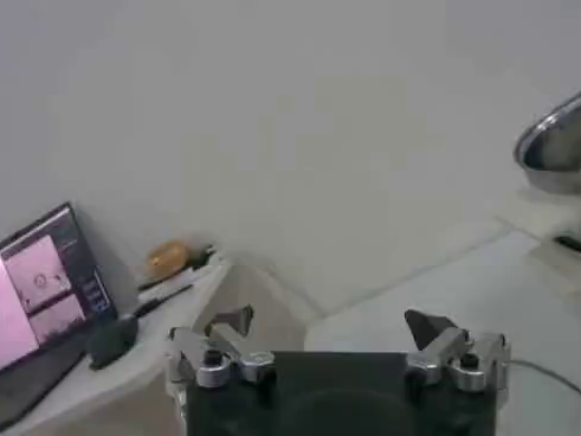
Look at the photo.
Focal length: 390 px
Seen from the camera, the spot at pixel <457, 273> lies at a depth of 0.651m.
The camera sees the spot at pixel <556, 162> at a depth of 0.396m.
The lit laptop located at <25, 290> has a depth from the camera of 0.804m.
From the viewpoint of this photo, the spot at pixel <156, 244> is 0.788m away.
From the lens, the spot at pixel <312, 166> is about 0.693m away.
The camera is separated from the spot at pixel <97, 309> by 0.765m.
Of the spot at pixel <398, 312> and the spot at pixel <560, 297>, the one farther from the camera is the spot at pixel <398, 312>.
